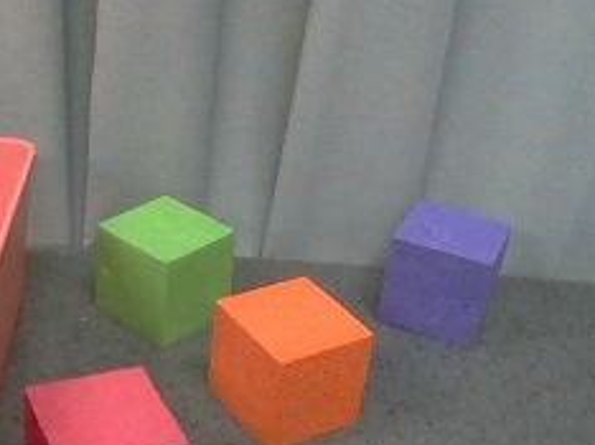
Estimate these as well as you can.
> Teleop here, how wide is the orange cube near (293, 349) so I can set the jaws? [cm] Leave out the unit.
9
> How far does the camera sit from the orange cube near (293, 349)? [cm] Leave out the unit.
51
